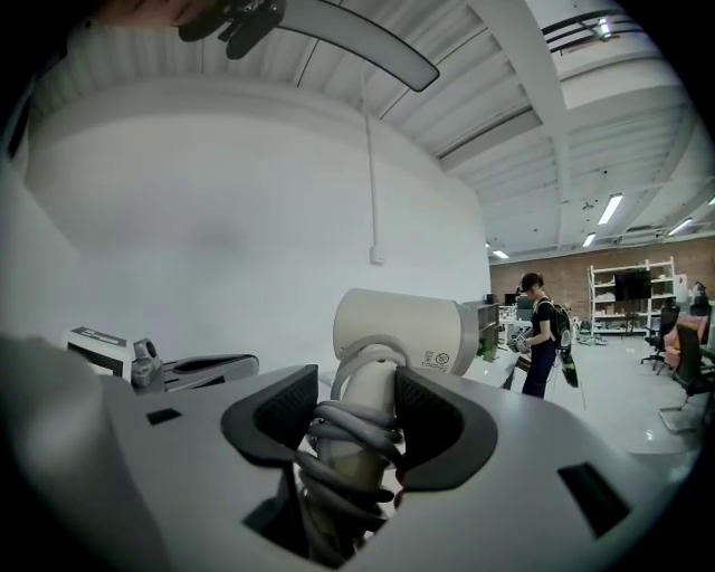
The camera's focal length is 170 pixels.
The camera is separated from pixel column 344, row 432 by 0.07 meters.
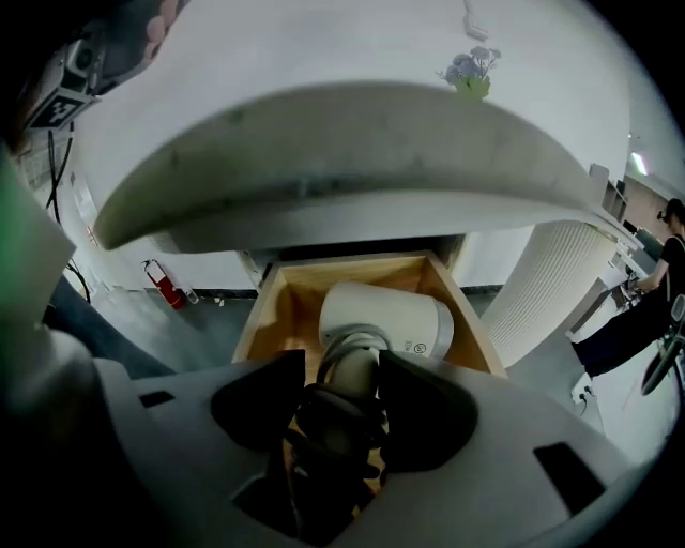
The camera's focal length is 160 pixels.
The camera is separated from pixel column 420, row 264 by 0.21 meters.
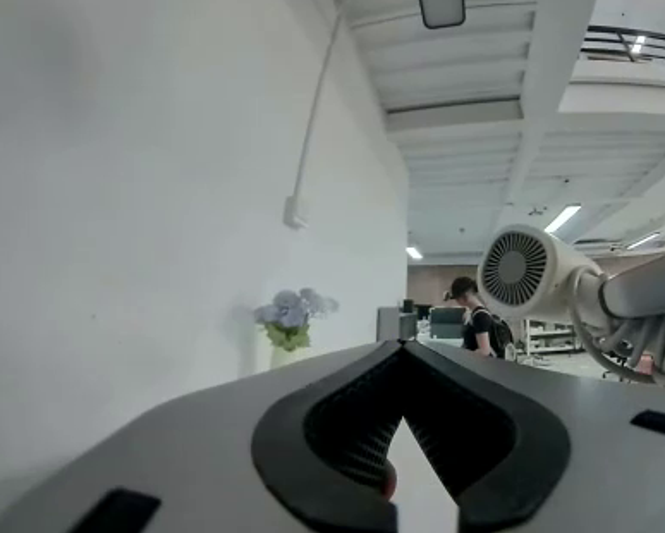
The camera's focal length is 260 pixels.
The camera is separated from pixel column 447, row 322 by 3.76 meters.
